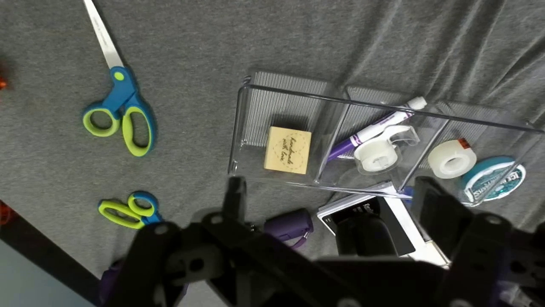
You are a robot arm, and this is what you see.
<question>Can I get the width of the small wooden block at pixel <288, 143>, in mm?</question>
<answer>About 51 millimeters</answer>
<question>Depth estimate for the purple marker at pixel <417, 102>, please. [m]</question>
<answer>About 0.37 meters</answer>
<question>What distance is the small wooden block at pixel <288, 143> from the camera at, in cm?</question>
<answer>About 37 centimeters</answer>
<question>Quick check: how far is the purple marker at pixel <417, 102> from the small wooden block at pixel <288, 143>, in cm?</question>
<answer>About 16 centimeters</answer>
